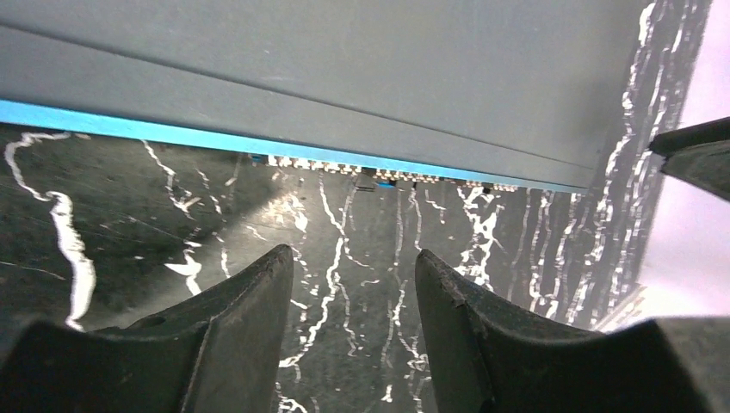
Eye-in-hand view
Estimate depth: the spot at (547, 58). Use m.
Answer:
Its depth is about 0.211 metres.
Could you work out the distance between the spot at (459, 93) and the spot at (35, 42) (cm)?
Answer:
roughly 15.0 centimetres
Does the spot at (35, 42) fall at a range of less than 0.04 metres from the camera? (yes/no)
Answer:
no
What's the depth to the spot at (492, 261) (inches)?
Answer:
Roughly 12.6 inches.
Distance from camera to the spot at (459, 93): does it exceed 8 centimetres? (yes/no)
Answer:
yes
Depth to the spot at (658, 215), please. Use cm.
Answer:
It's about 63.2 centimetres away.
